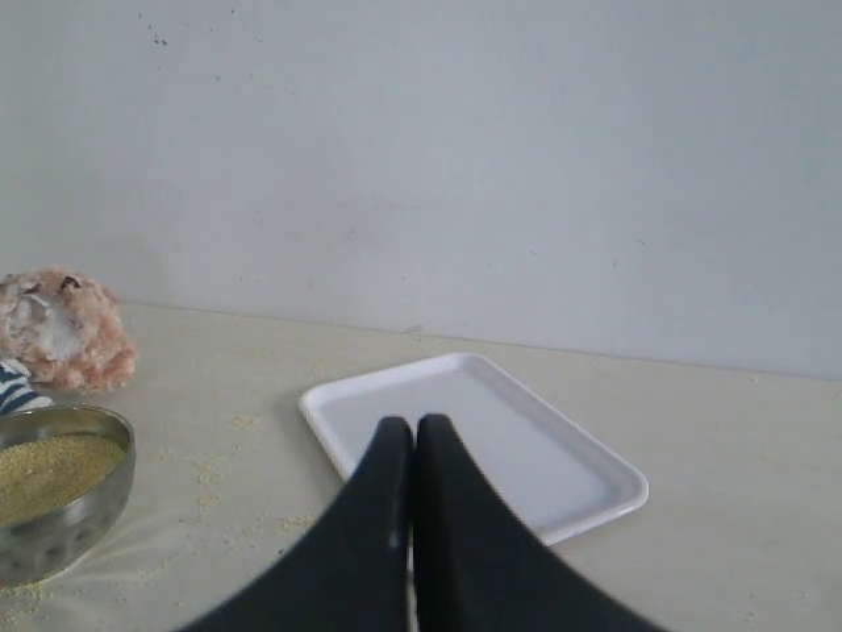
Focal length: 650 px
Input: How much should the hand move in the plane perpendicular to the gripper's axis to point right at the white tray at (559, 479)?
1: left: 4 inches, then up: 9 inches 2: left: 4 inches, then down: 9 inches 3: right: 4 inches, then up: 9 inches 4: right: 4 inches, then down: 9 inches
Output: 4
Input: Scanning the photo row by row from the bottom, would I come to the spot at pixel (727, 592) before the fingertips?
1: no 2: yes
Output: 2
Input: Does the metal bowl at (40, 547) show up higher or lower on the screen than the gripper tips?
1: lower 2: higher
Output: 1
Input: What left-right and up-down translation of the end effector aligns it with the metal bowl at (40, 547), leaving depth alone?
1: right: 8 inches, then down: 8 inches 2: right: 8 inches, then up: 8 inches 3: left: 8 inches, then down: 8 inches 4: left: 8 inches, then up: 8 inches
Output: 3
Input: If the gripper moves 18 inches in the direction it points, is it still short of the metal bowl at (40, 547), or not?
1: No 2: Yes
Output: 1
